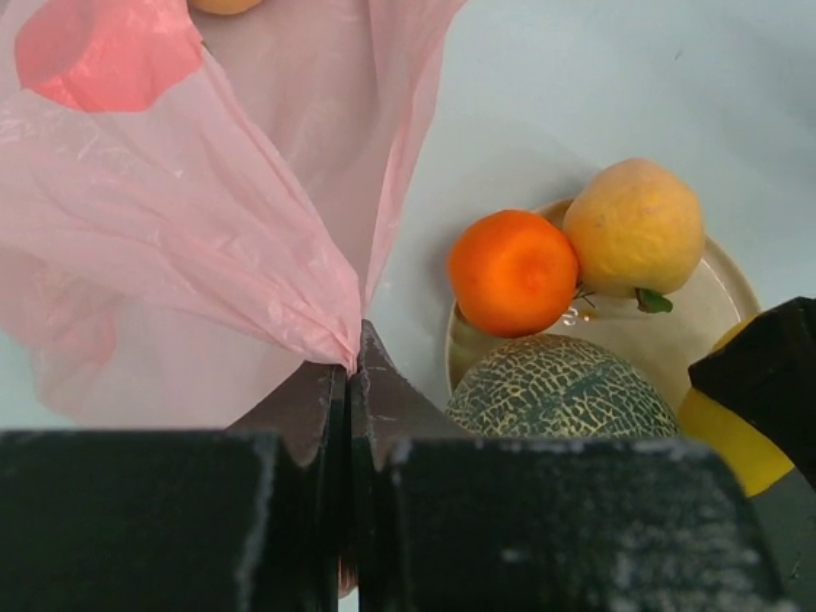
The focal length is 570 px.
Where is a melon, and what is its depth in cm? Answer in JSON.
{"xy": [539, 385], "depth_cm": 25.7}
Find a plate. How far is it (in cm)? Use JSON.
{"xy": [662, 343], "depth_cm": 36.2}
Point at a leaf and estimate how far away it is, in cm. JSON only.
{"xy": [652, 302], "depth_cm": 31.9}
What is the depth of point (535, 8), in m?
0.399
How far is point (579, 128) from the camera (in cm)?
38.8
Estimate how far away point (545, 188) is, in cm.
38.1
